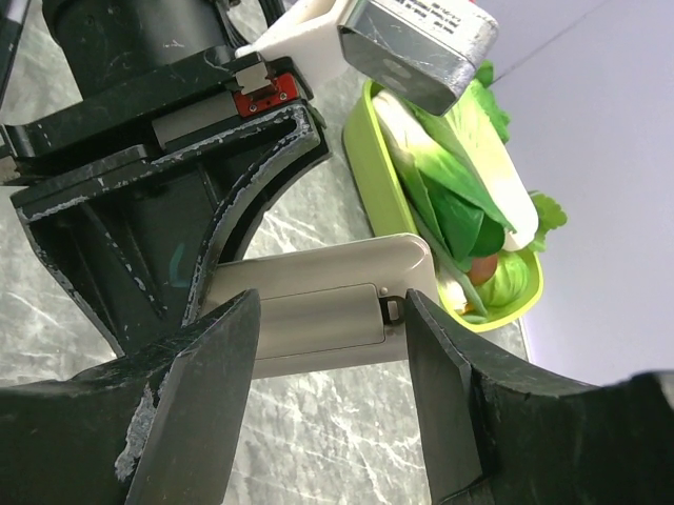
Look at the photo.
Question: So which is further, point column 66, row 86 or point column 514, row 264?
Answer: Point column 514, row 264 is the farther one.

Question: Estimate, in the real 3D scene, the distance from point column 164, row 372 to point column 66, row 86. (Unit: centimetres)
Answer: 39 centimeters

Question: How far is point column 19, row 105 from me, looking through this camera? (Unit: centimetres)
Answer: Roughly 33 centimeters from the viewpoint.

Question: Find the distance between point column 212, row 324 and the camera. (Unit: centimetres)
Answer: Close to 11 centimeters.

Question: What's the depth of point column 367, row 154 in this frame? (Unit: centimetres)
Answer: Approximately 51 centimeters.

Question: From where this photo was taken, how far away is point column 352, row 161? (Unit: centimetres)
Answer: Somewhere near 55 centimeters.

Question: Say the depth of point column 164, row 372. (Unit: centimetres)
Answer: 8 centimeters.

